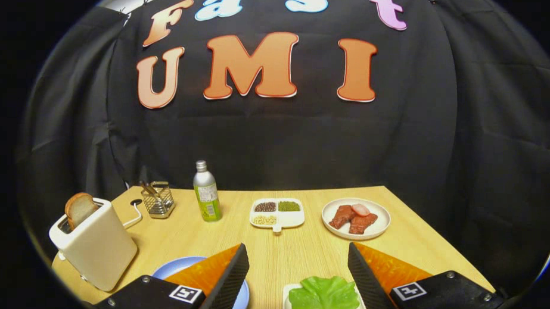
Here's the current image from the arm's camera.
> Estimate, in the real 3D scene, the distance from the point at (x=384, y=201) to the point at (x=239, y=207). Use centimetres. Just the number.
51.1
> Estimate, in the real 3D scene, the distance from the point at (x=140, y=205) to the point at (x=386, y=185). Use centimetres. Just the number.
102.7
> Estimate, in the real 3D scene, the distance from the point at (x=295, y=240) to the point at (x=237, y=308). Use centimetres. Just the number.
25.2
